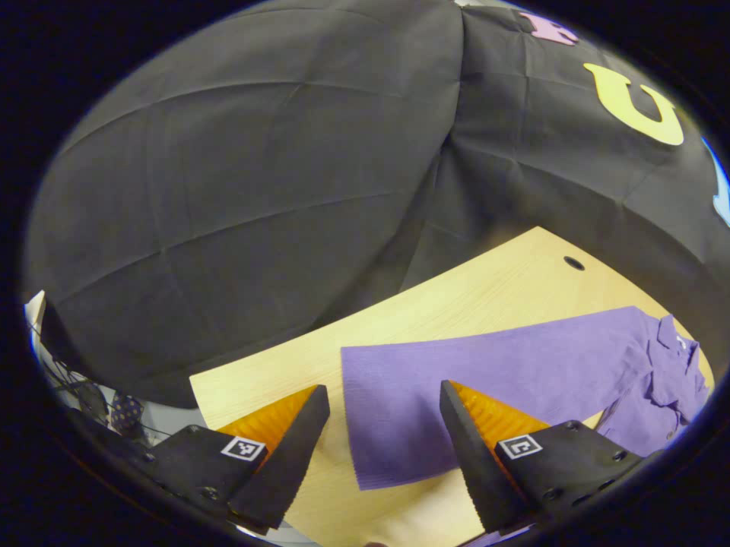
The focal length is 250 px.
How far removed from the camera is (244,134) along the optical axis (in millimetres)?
398

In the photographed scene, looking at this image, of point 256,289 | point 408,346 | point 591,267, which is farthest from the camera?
point 256,289

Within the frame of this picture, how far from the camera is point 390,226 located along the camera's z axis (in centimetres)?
83.6

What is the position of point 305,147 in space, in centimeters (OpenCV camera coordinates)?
(-15.0, -34.6, 50.2)

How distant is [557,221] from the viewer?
0.550 m

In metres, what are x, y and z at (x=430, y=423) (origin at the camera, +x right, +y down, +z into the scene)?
(0.048, 0.132, 0.150)

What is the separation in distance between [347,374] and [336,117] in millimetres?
628

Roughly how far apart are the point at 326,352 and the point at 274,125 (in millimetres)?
538

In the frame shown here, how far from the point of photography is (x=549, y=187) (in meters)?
0.531

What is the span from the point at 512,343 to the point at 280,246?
573 millimetres

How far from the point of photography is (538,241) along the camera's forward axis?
47.7 cm

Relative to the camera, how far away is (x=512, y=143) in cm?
57.7

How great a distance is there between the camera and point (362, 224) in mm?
751

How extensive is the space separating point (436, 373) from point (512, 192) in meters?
0.743

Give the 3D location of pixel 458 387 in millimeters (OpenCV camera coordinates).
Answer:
(59, 83, 130)

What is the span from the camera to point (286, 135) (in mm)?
458

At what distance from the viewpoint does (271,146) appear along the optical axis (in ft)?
1.490

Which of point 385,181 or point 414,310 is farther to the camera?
point 385,181

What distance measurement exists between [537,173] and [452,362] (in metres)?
0.719

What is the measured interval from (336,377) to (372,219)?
65.4 centimetres

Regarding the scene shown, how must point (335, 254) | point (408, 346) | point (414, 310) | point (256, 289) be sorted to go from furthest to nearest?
point (335, 254) → point (256, 289) → point (414, 310) → point (408, 346)

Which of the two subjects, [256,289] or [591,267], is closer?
[591,267]

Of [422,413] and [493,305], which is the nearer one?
[422,413]
